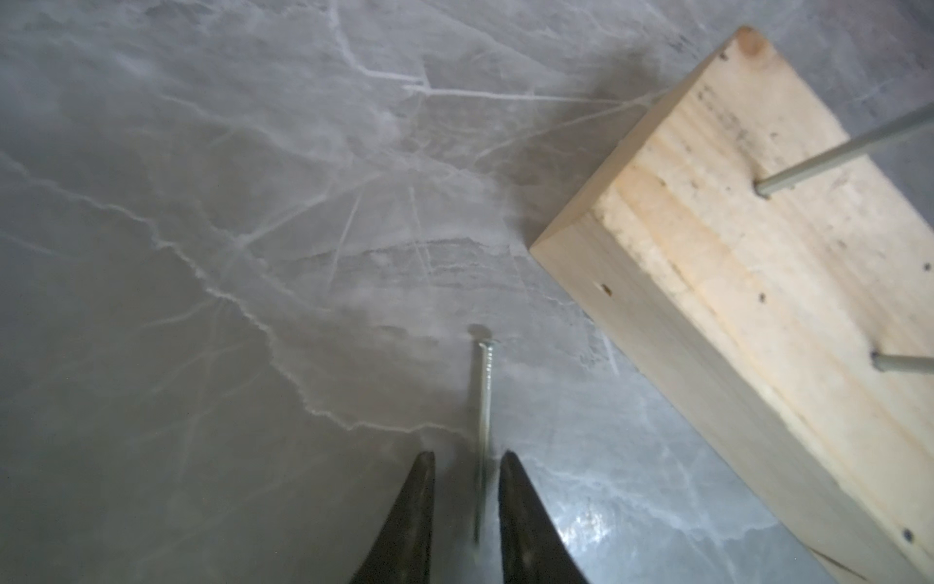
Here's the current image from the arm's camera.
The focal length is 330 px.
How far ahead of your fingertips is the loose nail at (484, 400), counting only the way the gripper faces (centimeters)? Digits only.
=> 1.7
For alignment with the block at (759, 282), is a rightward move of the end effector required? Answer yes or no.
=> Yes
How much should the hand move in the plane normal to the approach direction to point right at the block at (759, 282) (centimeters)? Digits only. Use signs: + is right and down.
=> 7.5, -5.2
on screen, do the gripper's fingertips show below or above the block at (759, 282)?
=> Below
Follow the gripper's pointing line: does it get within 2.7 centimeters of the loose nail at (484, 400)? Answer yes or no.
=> Yes
